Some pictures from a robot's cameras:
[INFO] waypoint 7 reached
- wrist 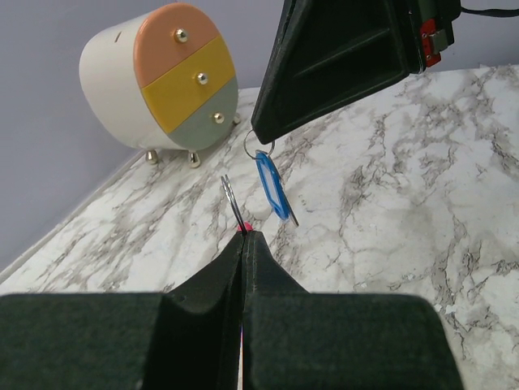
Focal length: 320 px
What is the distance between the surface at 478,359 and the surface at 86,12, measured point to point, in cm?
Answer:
81.1
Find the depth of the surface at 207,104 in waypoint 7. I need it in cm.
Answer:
58.4
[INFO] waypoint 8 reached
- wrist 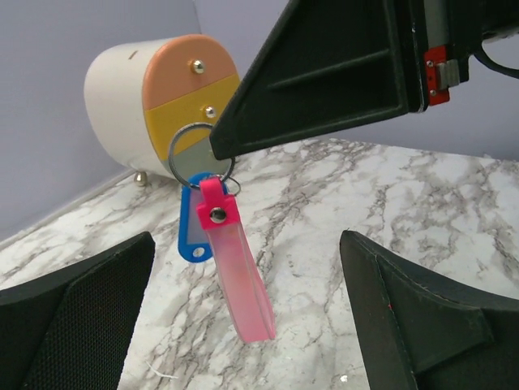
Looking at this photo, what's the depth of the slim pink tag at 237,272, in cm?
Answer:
16.0
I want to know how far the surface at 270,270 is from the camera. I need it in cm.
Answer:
40.4
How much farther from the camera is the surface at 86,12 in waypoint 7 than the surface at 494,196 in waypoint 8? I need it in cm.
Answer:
15.2
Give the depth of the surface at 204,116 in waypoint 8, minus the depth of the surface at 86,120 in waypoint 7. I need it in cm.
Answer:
-11.2
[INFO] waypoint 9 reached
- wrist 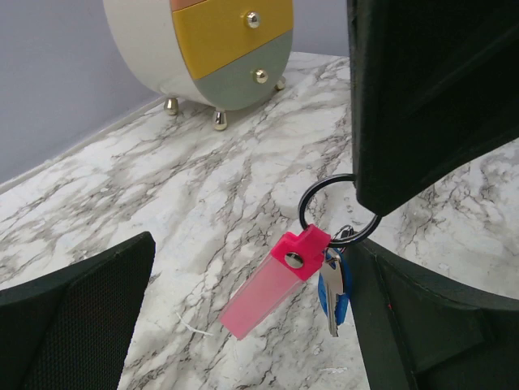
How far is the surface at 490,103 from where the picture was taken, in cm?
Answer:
7.6
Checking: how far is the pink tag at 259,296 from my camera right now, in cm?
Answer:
15.2
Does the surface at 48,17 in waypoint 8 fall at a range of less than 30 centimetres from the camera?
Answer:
No.
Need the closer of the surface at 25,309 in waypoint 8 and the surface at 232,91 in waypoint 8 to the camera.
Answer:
surface at 25,309 in waypoint 8
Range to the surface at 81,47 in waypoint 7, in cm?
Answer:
62.3
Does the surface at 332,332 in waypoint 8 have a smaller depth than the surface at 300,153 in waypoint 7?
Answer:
Yes.
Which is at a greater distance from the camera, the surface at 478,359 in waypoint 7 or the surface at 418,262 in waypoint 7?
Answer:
surface at 418,262 in waypoint 7
